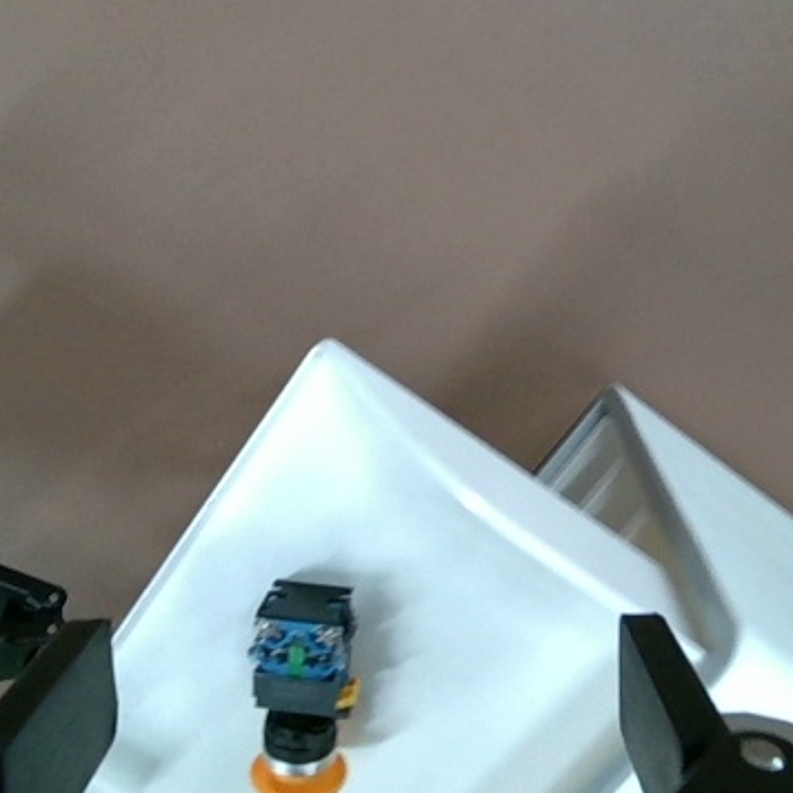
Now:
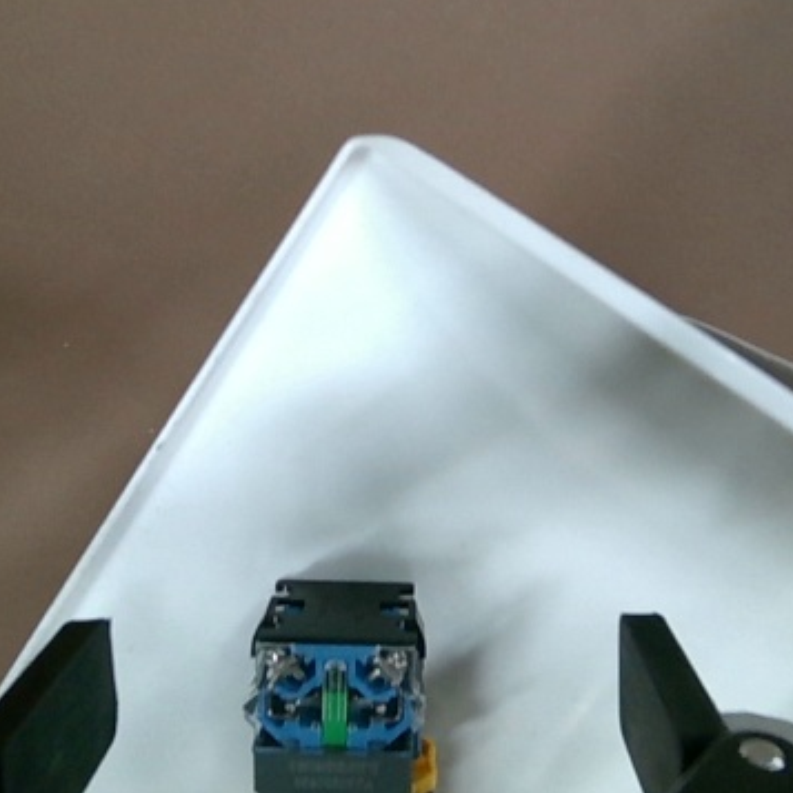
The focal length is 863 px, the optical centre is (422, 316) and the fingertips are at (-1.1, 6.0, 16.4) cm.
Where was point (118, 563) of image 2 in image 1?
[185, 563]
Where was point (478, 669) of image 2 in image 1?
[390, 640]
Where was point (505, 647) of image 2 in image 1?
[406, 629]
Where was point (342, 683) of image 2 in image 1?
[301, 642]
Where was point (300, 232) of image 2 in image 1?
[286, 396]
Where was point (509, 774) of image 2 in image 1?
[409, 702]
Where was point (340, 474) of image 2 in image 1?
[313, 523]
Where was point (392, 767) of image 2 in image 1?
[325, 690]
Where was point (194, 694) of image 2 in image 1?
[226, 639]
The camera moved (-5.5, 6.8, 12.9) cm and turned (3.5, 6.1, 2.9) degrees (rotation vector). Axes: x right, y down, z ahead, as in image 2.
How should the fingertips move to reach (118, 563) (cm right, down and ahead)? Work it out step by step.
Match in image 1: (185, 563)
Lens distortion: small
Corrected for the turn = (185, 563) rotated by (-3.5, -6.1, -2.9) degrees = (92, 646)
Parallax in y = 646 − 563 = 83 px
Pixels from centre = 646 − 316 = 330 px
Depth = (focal length × move down − pixels from centre × move ahead) / parallax = (863 × 6.8 − 330 × 12.9) / 83 = (5868.4 − 4257) / 83 = 1611.4 / 83 = 19.4 cm
Right of the camera = (x − centre x) × depth / focal length = (118 − 422) × 19.4 / 863 = -6.8 cm
Down from the camera = (y − centre y) × depth / focal length = (563 − 316) × 19.4 / 863 = 5.6 cm
From the fingertips = (right, down, depth) − fingertips = (-6.8, 5.6, 19.4) − (-1.1, 6.0, 16.4) = (-5.7, -0.4, 3.0) cm
Between the fingers? no
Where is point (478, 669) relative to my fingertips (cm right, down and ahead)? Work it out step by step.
Match in image 1: (390, 640)
Lens distortion: small
Corrected for the turn = (390, 640) rotated by (-3.5, -6.1, -2.9) degrees = (314, 708)
Parallax in x = 314 − 478 = -164 px
Pixels from centre = 314 − 422 = -108 px
Depth = (focal length × move right − pixels from centre × move ahead) / parallax = (863 × (-5.5) − (-108) × 12.9) / (-164) = (-4746.5 − (-1393.2)) / (-164) = -3353.3 / (-164) = 20.4 cm
Right of the camera = (x − centre x) × depth / focal length = (478 − 422) × 20.4 / 863 = 1.3 cm
Down from the camera = (y − centre y) × depth / focal length = (669 − 316) × 20.4 / 863 = 8.3 cm
From the fingertips = (right, down, depth) − fingertips = (1.3, 8.3, 20.4) − (-1.1, 6.0, 16.4) = (2.4, 2.3, 4.0) cm
Between the fingers? no
